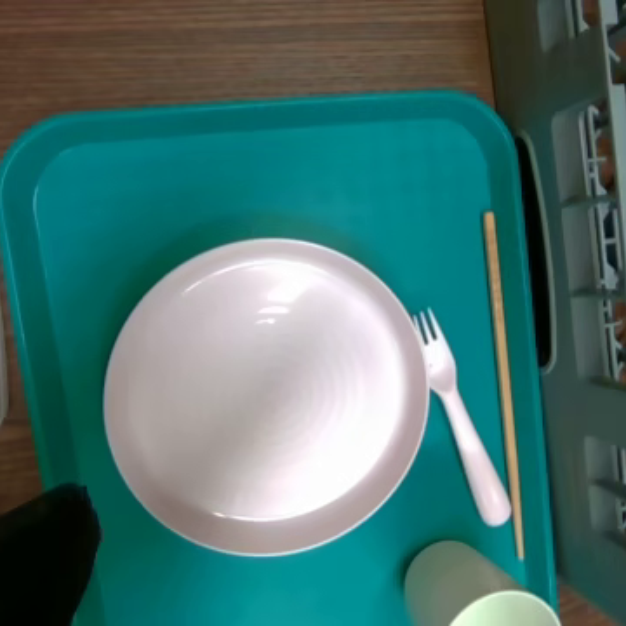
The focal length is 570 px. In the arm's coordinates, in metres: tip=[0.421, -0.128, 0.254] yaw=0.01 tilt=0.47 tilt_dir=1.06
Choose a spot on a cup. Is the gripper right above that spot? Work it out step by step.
Cup: pixel (459, 592)
Where the gripper would land: (260, 347)
Gap right in the picture ≈ 0.103 m
Gap up in the picture ≈ -0.129 m
Picture right, in the arm's axes = (cos(yaw), sin(yaw)) = (cos(0.01), sin(0.01)) = (1.000, 0.010)
Picture up, in the arm's axes = (-sin(yaw), cos(yaw)) = (-0.010, 1.000)
Move = gap right × picture right + gap up × picture up = 0.103 × (1.000, 0.010) + (-0.129) × (-0.010, 1.000) = (0.104, -0.128) m
Target = tip + move = (0.421, -0.128) + (0.104, -0.128) = (0.525, -0.256) m
Distance to move = √(0.104² + (-0.128)²) = 0.165 m
Lined up (within 0.02 m)? 0.165 ≥ 0.02, so no
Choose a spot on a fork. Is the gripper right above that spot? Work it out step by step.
Fork: pixel (491, 498)
Where the gripper would land: (260, 347)
Gap right in the picture ≈ 0.151 m
Gap up in the picture ≈ -0.103 m
Picture right, in the arm's axes = (cos(yaw), sin(yaw)) = (cos(0.01), sin(0.01)) = (1.000, 0.010)
Picture up, in the arm's axes = (-sin(yaw), cos(yaw)) = (-0.010, 1.000)
Move = gap right × picture right + gap up × picture up = 0.151 × (1.000, 0.010) + (-0.103) × (-0.010, 1.000) = (0.152, -0.101) m
Target = tip + move = (0.421, -0.128) + (0.152, -0.101) = (0.573, -0.229) m
Distance to move = √(0.152² + (-0.101)²) = 0.182 m
Lined up (within 0.02 m)? 0.182 ≥ 0.02, so no
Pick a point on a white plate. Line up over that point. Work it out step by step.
White plate: pixel (266, 400)
Where the gripper would land: (260, 347)
Gap right in the picture ≈ 0.004 m
Gap up in the picture ≈ -0.032 m
Picture right, in the arm's axes = (cos(yaw), sin(yaw)) = (cos(0.01), sin(0.01)) = (1.000, 0.010)
Picture up, in the arm's axes = (-sin(yaw), cos(yaw)) = (-0.010, 1.000)
Move = gap right × picture right + gap up × picture up = 0.004 × (1.000, 0.010) + (-0.032) × (-0.010, 1.000) = (0.004, -0.032) m
Target = tip + move = (0.421, -0.128) + (0.004, -0.032) = (0.425, -0.160) m
Distance to move = √(0.004² + (-0.032)²) = 0.032 m
Lined up before moving (within 0.02 m)? 0.032 ≥ 0.02, so no
